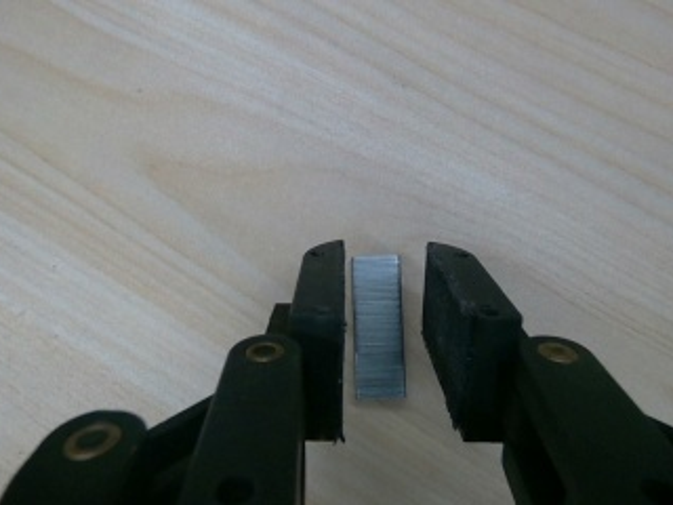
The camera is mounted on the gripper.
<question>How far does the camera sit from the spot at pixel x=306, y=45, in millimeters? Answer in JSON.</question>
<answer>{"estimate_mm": 135}</answer>
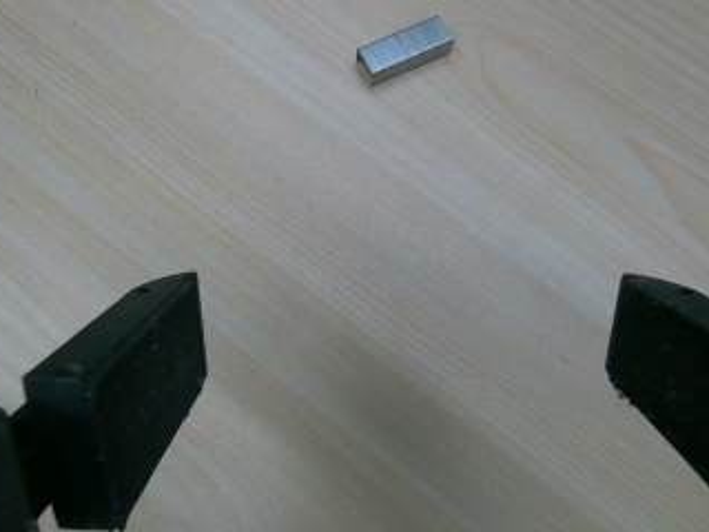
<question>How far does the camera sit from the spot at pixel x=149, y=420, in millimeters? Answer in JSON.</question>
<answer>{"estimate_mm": 75}</answer>
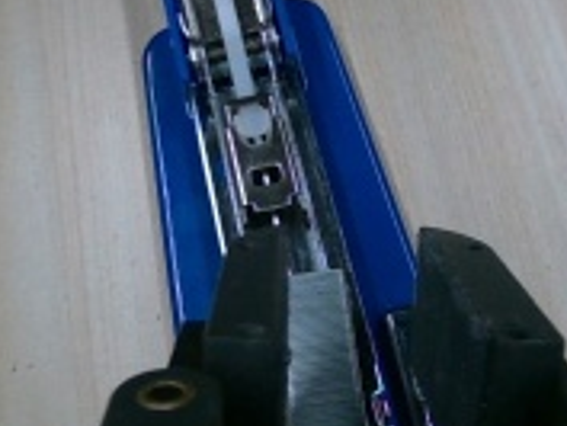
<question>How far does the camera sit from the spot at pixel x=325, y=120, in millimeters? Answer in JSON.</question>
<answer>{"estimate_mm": 167}</answer>
